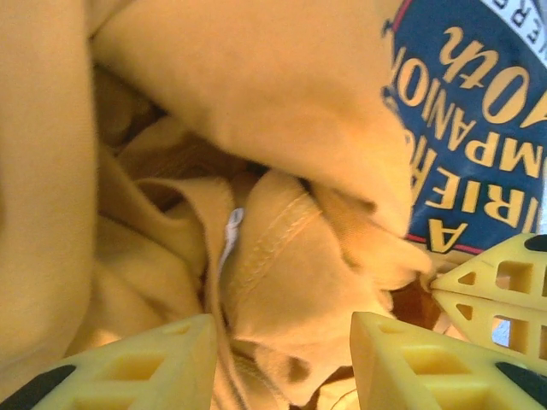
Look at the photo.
Operator: Give the depth of pixel <294, 200> relative to the camera.
[1] 5.2 cm
[2] 23.3 cm
[3] 2.5 cm
[4] 11.0 cm
Robot: [4] 11.0 cm
Operator: Give me the difference in range between pixel <168, 147> and pixel <175, 41>, the first being farther.
[1] 2.6 cm
[2] 4.2 cm
Robot: [2] 4.2 cm
Operator: What depth would a depth sensor at the camera report for pixel <367, 172>?
[1] 4.9 cm
[2] 10.2 cm
[3] 44.9 cm
[4] 21.4 cm
Robot: [2] 10.2 cm
Operator: Say the depth of pixel <348, 154>.
[1] 10.1 cm
[2] 4.2 cm
[3] 2.7 cm
[4] 6.6 cm
Robot: [1] 10.1 cm
Operator: So how far away from us is pixel <300, 261> in this picture?
[1] 10.6 cm
[2] 15.8 cm
Robot: [1] 10.6 cm
Operator: Can you tell how far pixel <239, 327> is from the camera?
[1] 22.6 cm
[2] 10.9 cm
[3] 96.9 cm
[4] 46.8 cm
Robot: [2] 10.9 cm
Operator: So how far is pixel <300, 261> from pixel <168, 147>?
[1] 1.1 cm
[2] 6.8 cm
[3] 3.7 cm
[4] 2.0 cm
Robot: [2] 6.8 cm
